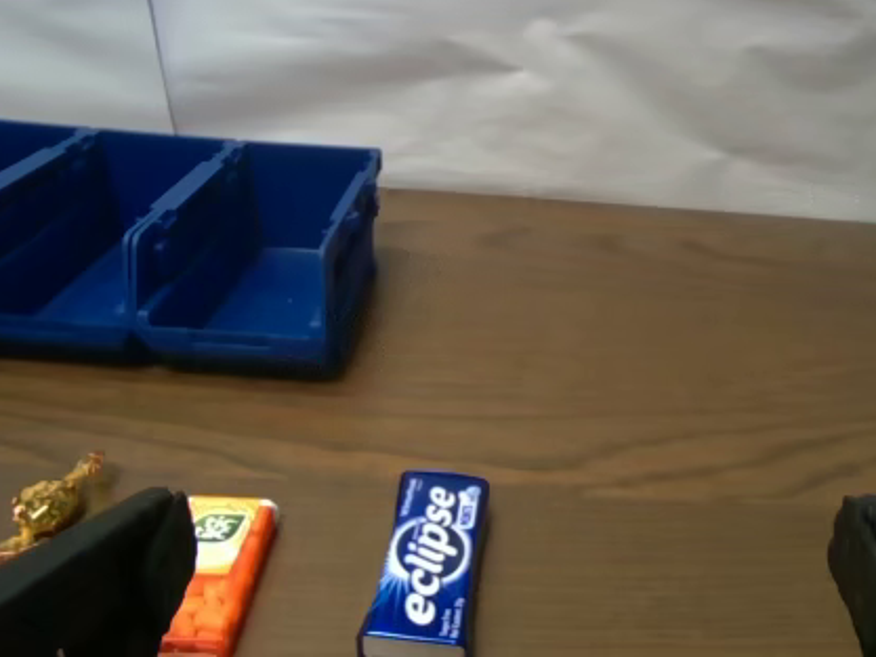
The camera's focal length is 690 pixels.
Before grasping the dark blue mint tin @ x=419, y=618, should you move the gripper right?
Answer:
No.
What's the along-axis gap between the gripper tips and the dark blue mint tin @ x=419, y=618, in inches?
Answer:
3.1
